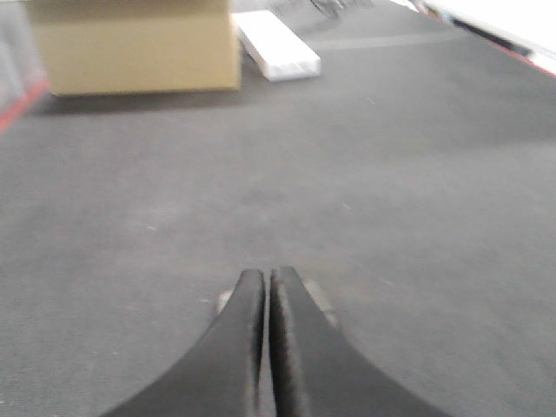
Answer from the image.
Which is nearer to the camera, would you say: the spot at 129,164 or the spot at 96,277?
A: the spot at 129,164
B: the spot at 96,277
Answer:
B: the spot at 96,277
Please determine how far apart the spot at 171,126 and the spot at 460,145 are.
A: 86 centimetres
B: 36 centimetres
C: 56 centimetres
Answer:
C: 56 centimetres
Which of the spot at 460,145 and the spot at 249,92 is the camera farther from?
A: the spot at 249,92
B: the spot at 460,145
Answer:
A: the spot at 249,92
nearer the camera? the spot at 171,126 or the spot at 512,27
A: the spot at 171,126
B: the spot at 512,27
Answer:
A: the spot at 171,126
